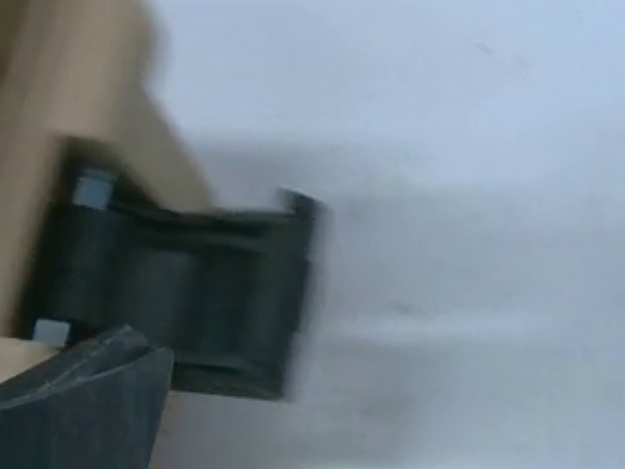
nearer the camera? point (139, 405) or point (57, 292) Point (139, 405).
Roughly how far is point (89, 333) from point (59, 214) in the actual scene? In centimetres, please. Around 3.0 cm.
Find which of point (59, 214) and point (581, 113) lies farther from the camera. Point (581, 113).
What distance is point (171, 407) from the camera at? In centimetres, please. Around 36.9 cm.
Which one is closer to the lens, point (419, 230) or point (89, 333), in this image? Point (89, 333).
